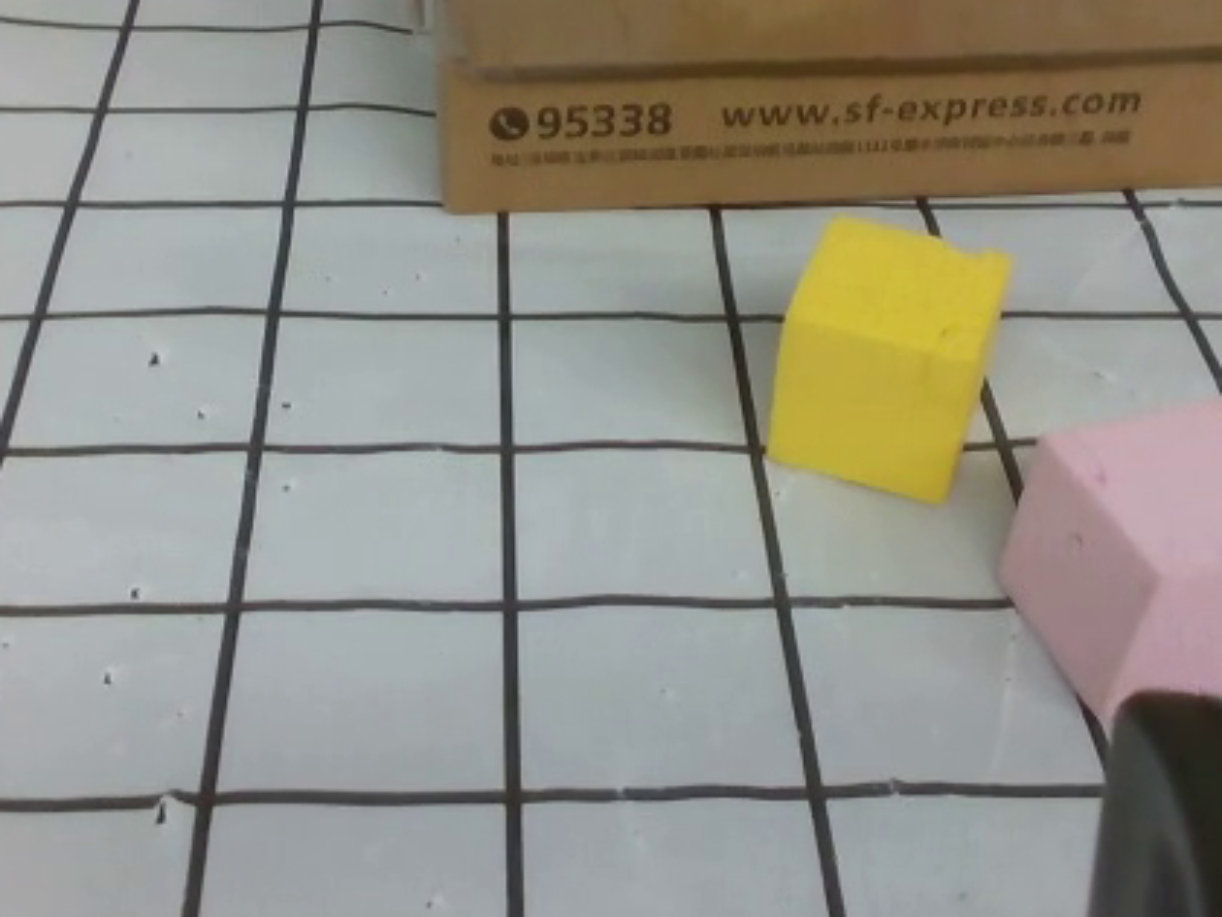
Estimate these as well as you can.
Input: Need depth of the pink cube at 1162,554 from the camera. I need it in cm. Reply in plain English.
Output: From the lens, the pink cube at 1162,554 is about 26.9 centimetres away.
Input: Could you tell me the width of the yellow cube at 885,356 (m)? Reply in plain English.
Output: The yellow cube at 885,356 is approximately 0.036 metres in width.
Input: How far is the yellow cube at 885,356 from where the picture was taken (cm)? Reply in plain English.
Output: The yellow cube at 885,356 is at a depth of 30.6 centimetres.
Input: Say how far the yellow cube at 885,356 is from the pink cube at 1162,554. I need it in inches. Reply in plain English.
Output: Between the yellow cube at 885,356 and the pink cube at 1162,554, the distance is 2.3 inches.
